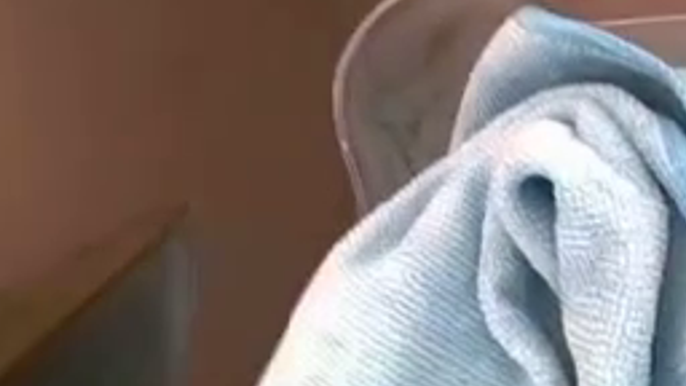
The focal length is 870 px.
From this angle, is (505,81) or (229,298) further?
(229,298)

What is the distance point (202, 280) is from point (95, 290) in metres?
0.262

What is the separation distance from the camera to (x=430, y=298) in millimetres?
201

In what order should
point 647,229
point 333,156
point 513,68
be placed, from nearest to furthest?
point 647,229, point 513,68, point 333,156

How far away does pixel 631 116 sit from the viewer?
7.03 inches

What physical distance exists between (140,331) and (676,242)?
11.7cm

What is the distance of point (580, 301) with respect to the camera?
6.64 inches

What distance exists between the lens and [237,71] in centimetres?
34.6

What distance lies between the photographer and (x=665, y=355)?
0.169 metres

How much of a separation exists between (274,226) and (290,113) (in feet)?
0.142

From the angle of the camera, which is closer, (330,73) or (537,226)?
(537,226)

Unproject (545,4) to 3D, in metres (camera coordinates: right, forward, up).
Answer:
(0.052, 0.216, 0.048)

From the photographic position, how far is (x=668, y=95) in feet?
0.581

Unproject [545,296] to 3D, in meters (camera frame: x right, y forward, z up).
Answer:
(0.043, 0.188, -0.022)

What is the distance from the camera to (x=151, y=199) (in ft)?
1.151

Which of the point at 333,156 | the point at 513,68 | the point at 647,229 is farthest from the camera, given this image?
the point at 333,156

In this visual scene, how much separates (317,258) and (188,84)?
9.1cm

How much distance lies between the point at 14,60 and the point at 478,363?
0.881ft

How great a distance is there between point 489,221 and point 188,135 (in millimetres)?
186

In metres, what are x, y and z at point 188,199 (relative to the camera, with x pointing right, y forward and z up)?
(-0.060, 0.345, -0.002)

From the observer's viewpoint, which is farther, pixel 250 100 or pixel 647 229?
pixel 250 100

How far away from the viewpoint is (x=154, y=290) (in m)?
0.091

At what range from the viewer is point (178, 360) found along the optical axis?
0.335ft
